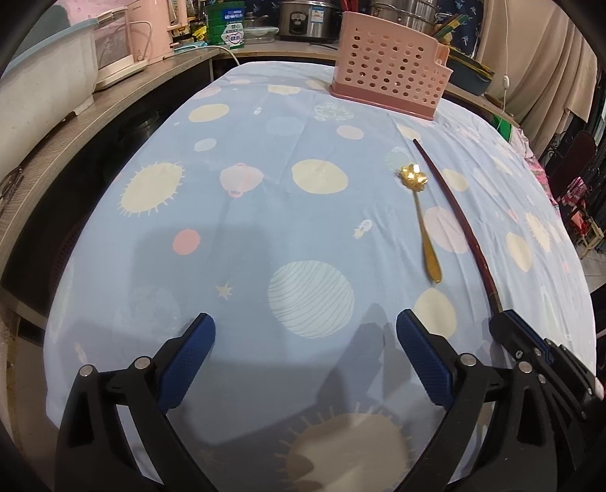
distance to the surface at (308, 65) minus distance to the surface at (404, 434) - 330 millimetres
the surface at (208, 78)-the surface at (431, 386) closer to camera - the surface at (431, 386)
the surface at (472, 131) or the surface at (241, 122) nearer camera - the surface at (241, 122)
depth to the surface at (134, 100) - 230 millimetres
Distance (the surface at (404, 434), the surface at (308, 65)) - 610 millimetres
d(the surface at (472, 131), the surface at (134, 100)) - 599 millimetres
